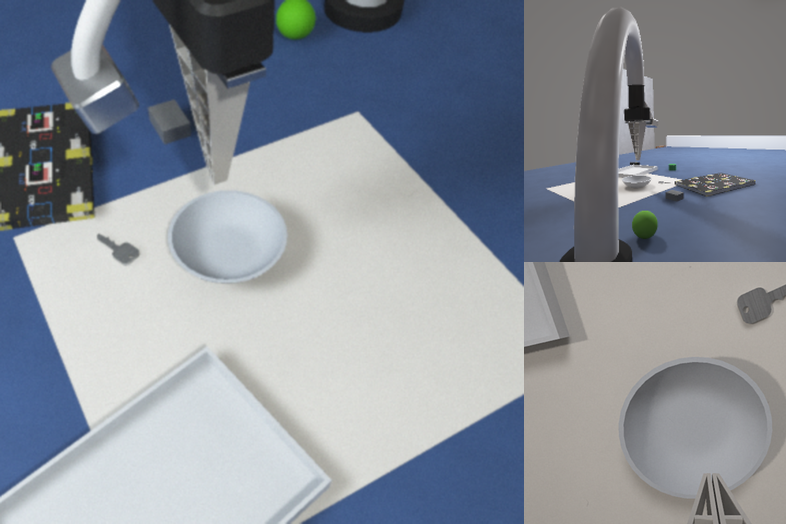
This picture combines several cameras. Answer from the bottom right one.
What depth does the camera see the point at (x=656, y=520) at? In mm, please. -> Approximately 221 mm.
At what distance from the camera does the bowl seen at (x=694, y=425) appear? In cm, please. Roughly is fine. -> The camera is 19 cm from the bowl seen at (x=694, y=425).
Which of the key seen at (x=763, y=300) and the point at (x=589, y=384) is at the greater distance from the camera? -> The point at (x=589, y=384) is more distant.
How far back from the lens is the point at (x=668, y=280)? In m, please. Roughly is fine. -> I'd say 0.17 m.
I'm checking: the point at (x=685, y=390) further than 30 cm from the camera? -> No.
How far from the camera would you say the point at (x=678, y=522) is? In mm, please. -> Somewhere near 220 mm.
